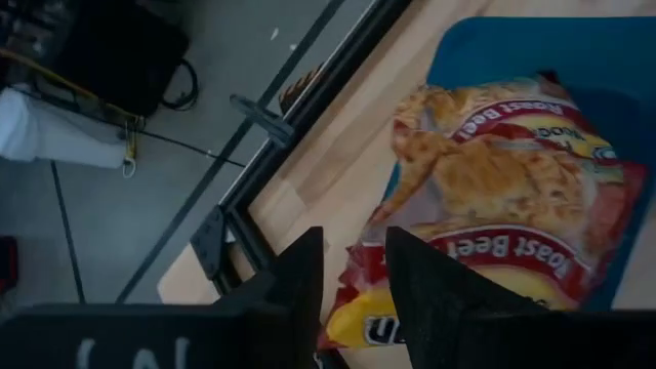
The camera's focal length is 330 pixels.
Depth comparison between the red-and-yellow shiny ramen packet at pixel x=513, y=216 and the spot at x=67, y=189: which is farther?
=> the spot at x=67, y=189
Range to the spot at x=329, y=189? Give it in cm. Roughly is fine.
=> 32 cm
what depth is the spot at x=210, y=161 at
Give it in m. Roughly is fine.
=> 1.73 m
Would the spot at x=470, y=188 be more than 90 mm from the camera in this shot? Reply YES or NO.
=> YES
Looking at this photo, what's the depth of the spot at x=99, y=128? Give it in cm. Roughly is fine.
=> 205 cm
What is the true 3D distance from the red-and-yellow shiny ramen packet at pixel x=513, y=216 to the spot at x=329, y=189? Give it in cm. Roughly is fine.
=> 19 cm
